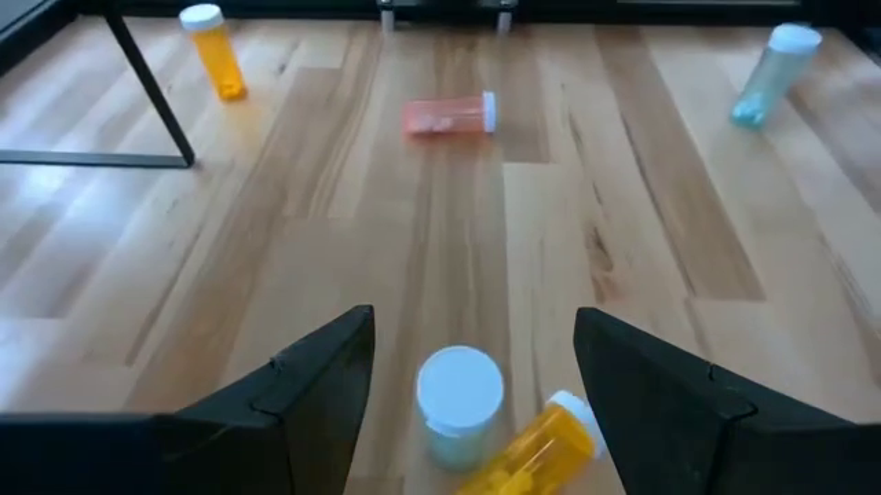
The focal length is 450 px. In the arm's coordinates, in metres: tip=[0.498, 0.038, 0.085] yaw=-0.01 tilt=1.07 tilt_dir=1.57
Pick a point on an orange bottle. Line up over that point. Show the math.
Orange bottle: at (532, 447)
Spot straight below the gripper: (479, 390)
Error right in the picture ~ 0.021 m
Error up in the picture ~ -0.003 m
Picture right, in the arm's axes = (cos(yaw), sin(yaw)) = (cos(-0.01), sin(-0.01)) = (1.000, -0.010)
Picture up, in the arm's axes = (-sin(yaw), cos(yaw)) = (0.010, 1.000)
Move = error right * picture right + error up * picture up = 0.021 * (1.000, -0.010) + (-0.003) * (0.010, 1.000) = (0.021, -0.003) m
Target = tip + move = (0.498, 0.038) + (0.021, -0.003) = (0.519, 0.035) m
Distance to move = sqrt(0.021**2 + (-0.003)**2) = 0.021 m
Lined up to begin with (within 0.02 m)? 0.021 >= 0.02, so no
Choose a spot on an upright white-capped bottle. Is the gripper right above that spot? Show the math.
Upright white-capped bottle: at (459, 399)
Spot straight below the gripper: (479, 390)
Error right in the picture ~ -0.007 m
Error up in the picture ~ -0.003 m
Picture right, in the arm's axes = (cos(yaw), sin(yaw)) = (cos(-0.01), sin(-0.01)) = (1.000, -0.010)
Picture up, in the arm's axes = (-sin(yaw), cos(yaw)) = (0.010, 1.000)
Move = error right * picture right + error up * picture up = -0.007 * (1.000, -0.010) + (-0.003) * (0.010, 1.000) = (-0.007, -0.003) m
Target = tip + move = (0.498, 0.038) + (-0.007, -0.003) = (0.491, 0.035) m
Distance to move = sqrt((-0.007)**2 + (-0.003)**2) = 0.008 m
Lined up (within 0.02 m)? 0.008 < 0.02, so yes
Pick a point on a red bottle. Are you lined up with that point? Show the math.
Red bottle: at (448, 116)
Spot straight below the gripper: (479, 390)
Error right in the picture ~ -0.009 m
Error up in the picture ~ 0.216 m
Picture right, in the arm's axes = (cos(yaw), sin(yaw)) = (cos(-0.01), sin(-0.01)) = (1.000, -0.010)
Picture up, in the arm's axes = (-sin(yaw), cos(yaw)) = (0.010, 1.000)
Move = error right * picture right + error up * picture up = -0.009 * (1.000, -0.010) + 0.216 * (0.010, 1.000) = (-0.007, 0.216) m
Target = tip + move = (0.498, 0.038) + (-0.007, 0.216) = (0.491, 0.254) m
Distance to move = sqrt((-0.007)**2 + 0.216**2) = 0.216 m
Lined up (within 0.02 m)? 0.216 >= 0.02, so no
